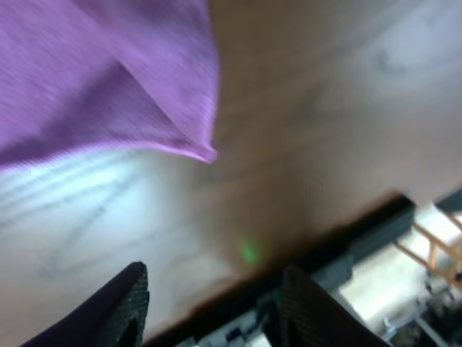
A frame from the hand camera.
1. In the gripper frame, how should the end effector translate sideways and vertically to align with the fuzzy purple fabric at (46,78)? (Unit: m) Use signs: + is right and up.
(-0.090, 0.048)
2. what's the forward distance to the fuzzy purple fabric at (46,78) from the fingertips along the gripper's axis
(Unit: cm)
10.0
